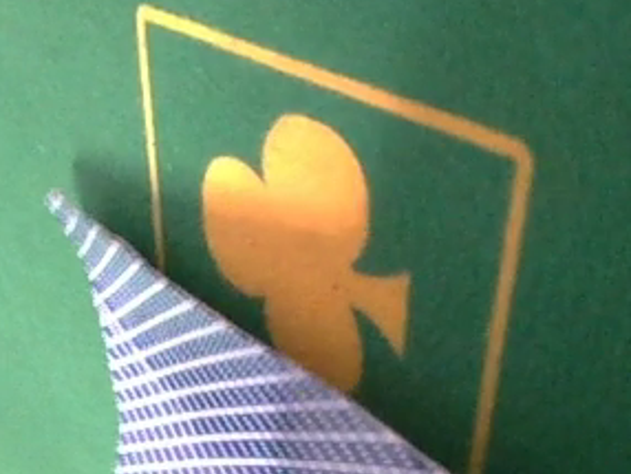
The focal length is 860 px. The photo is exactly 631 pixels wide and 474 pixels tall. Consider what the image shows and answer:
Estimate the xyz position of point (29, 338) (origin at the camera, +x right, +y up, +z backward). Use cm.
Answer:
(-5.6, -2.0, -16.8)

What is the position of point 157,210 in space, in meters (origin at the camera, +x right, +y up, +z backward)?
(-0.021, 0.003, -0.114)

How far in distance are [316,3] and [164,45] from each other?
0.027 metres

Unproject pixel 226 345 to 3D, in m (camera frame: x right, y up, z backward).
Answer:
(-0.011, -0.013, -0.103)

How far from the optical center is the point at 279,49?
0.283ft

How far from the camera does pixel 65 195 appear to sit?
133 mm

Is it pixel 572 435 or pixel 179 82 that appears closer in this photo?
pixel 572 435

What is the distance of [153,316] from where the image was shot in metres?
0.113

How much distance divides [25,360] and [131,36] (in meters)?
0.093

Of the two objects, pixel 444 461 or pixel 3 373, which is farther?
pixel 3 373

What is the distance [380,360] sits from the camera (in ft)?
0.293

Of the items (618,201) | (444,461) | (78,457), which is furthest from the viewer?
(78,457)

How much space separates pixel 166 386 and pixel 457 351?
0.046 metres

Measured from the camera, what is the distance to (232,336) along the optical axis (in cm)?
10.2

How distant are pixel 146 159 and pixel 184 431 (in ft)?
0.115

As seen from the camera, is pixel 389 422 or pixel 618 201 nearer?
pixel 618 201

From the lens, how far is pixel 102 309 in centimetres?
12.3

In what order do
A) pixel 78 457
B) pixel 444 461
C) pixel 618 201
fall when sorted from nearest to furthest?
pixel 618 201
pixel 444 461
pixel 78 457

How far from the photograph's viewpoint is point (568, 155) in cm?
6.5

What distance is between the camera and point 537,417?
0.247ft

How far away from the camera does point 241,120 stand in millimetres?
94
